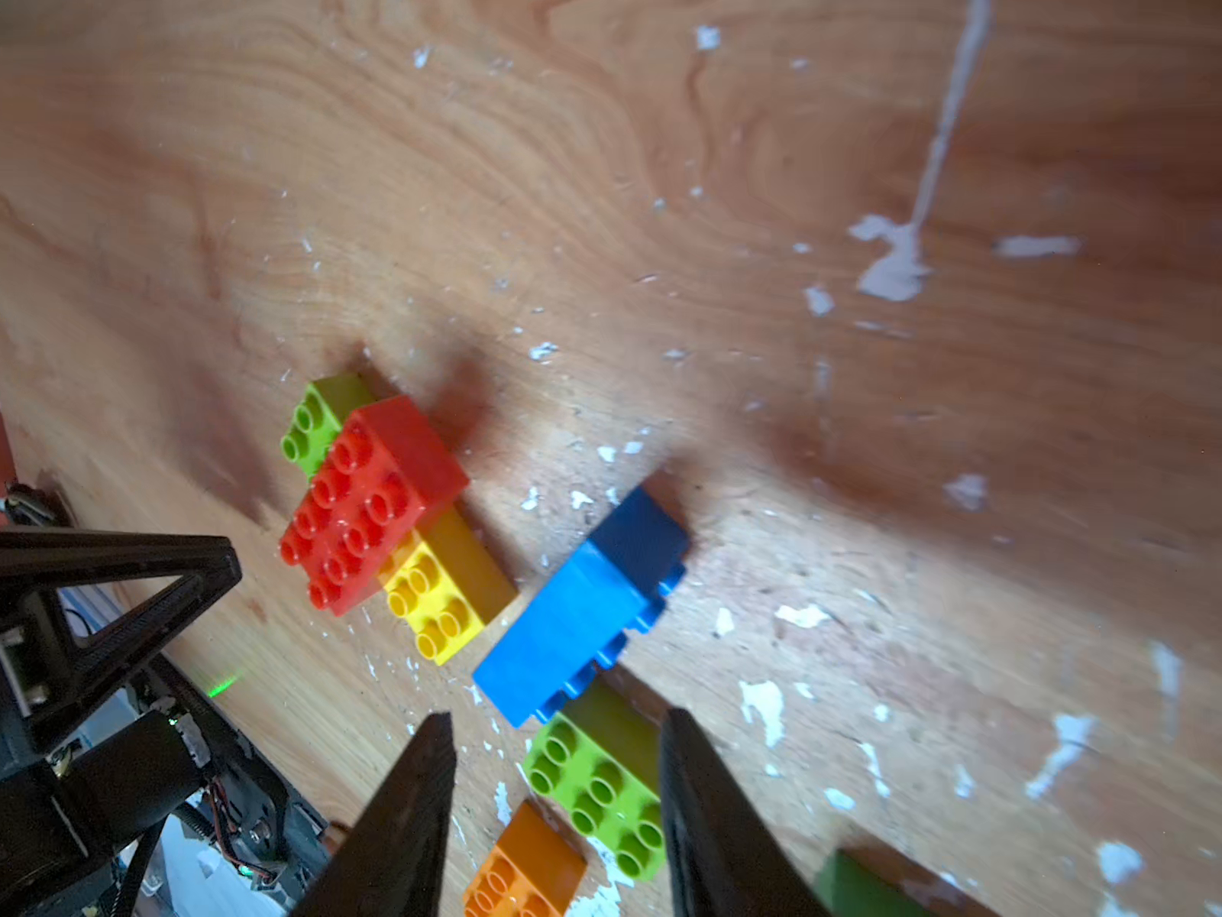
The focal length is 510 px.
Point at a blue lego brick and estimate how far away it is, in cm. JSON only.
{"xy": [612, 584], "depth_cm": 11.5}
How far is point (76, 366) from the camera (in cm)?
32.3
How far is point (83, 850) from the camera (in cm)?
29.9
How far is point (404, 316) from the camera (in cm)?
16.9
